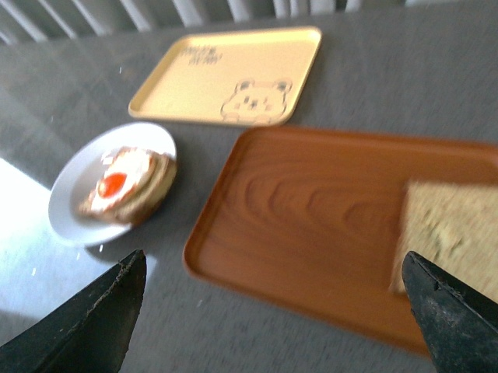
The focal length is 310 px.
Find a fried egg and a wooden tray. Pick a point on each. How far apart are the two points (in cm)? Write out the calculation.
Fried egg: pixel (128, 172), depth ~ 38.1 cm
Wooden tray: pixel (296, 231), depth ~ 33.4 cm
Offset across the image ~ 21.0 cm
Depth offset = 38.1 - 33.4 = 4.7 cm
Straight-line distance = sqrt(offset across the image**2 + depth offset**2) = sqrt(21.0**2 + 4.7**2) = 21.5 cm
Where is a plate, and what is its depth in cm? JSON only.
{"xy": [78, 176], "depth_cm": 46.3}
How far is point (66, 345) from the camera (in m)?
0.062
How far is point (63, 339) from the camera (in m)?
0.062
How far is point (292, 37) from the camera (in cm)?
53.6
